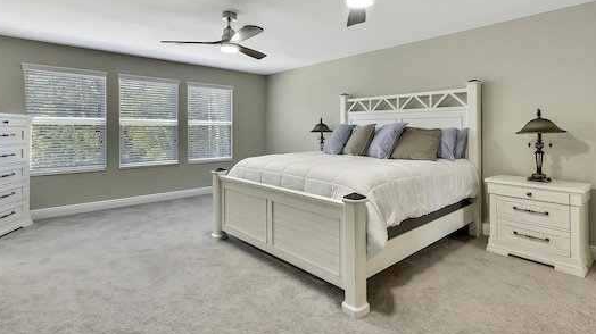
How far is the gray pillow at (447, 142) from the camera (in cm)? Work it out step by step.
Edges: (449, 127), (446, 159)
Actual span ≈ 35.3 cm
Apparent span = √((449 - 446)² + (159 - 127)²) = 32 px
Focal length ≈ 320 px
Distance from the camera = focal length · actual span / apparent span = 320 · 35.3 / 32 = 353.0 cm
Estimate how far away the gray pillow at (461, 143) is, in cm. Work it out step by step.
Edges: (463, 128), (458, 159)
Actual span ≈ 35.2 cm
Apparent span = √((463 - 458)² + (159 - 128)²) = 31 px
Distance from the camera = focal length · actual span / apparent span = 320 · 35.2 / 31 = 363.4 cm
